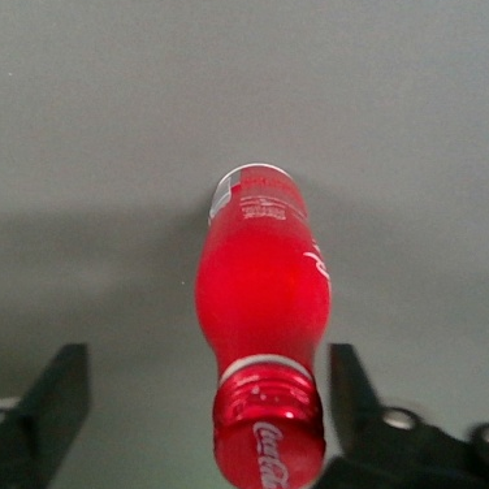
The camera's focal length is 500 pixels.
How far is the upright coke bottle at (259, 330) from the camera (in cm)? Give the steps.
Real size ≈ 3.8 cm
Edge pixels: (202, 330), (324, 330)
Size in pixels = 324 − 202 = 122 px
Distance = focal length × real size ÷ size in pixels = 500 × 3.8 ÷ 122 = 15.6 cm
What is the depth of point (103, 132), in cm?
28.1
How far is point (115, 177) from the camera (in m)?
0.288
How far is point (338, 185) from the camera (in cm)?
29.0
